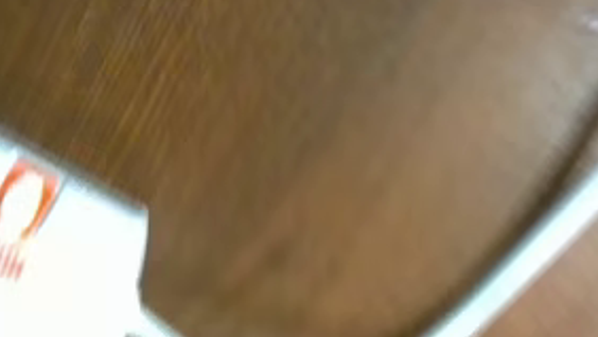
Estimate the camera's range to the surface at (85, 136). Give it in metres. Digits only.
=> 0.233
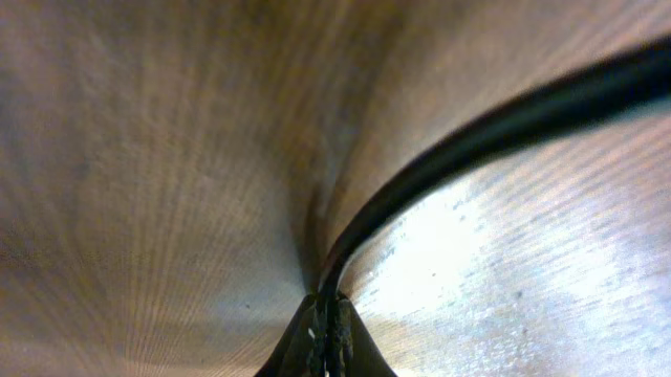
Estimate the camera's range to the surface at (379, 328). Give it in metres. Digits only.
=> 0.104
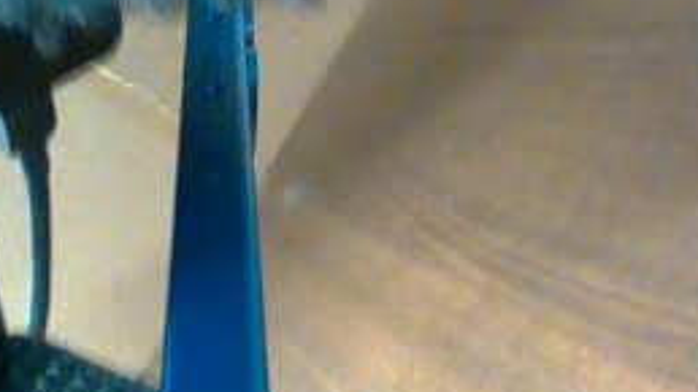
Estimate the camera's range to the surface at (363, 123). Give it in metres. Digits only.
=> 0.718
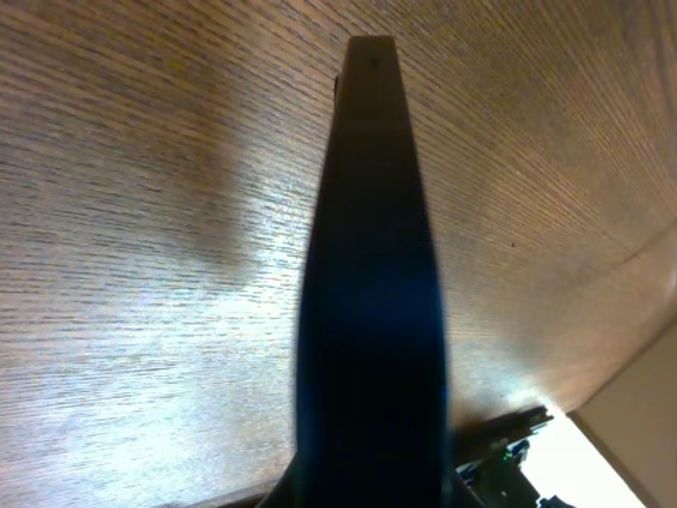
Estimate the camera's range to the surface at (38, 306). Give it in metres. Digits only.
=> 0.124
